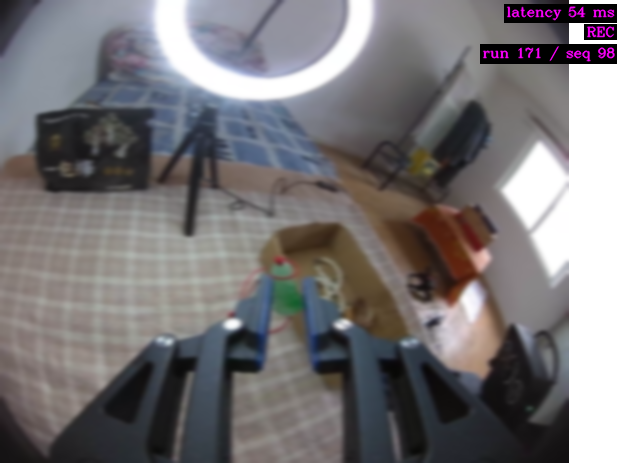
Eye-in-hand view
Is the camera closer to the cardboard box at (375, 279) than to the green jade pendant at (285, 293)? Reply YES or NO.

NO

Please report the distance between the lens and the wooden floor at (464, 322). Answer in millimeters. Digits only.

1159

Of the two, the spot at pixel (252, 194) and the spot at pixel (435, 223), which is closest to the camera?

spot at pixel (252, 194)

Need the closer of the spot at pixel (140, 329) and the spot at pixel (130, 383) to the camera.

spot at pixel (130, 383)

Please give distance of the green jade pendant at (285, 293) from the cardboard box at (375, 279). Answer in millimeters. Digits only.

315

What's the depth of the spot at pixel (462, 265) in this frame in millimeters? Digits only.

1219

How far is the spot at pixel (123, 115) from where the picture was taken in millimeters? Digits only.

231

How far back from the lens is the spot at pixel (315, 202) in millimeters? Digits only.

545

